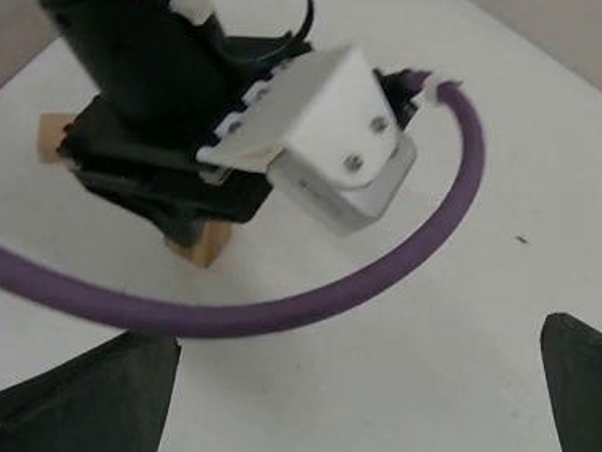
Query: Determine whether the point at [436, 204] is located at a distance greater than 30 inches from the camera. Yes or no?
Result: No
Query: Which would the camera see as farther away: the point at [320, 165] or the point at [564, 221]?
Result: The point at [564, 221]
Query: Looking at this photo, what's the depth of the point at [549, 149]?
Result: 18.9 inches
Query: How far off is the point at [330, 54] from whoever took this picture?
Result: 9.4 inches
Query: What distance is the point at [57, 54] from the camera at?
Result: 19.0 inches
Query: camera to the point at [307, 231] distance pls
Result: 16.3 inches
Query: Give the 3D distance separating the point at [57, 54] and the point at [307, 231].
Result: 9.0 inches
